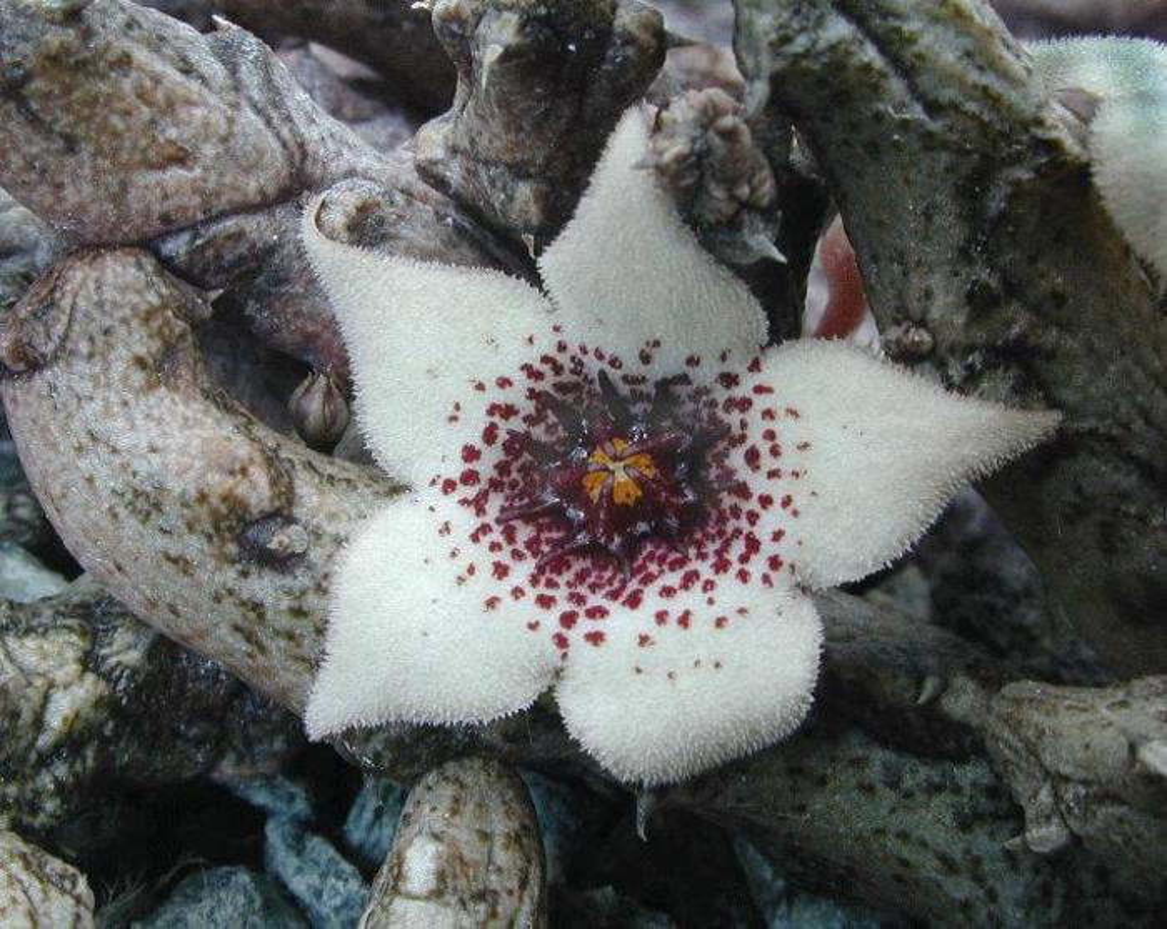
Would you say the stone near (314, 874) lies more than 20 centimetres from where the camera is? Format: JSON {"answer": false}
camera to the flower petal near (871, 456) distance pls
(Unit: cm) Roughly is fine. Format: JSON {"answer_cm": 7}
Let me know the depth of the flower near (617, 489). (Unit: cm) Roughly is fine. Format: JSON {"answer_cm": 7}
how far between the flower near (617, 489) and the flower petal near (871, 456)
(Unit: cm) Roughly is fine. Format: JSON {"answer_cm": 1}
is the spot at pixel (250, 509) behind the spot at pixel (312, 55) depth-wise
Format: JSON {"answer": false}
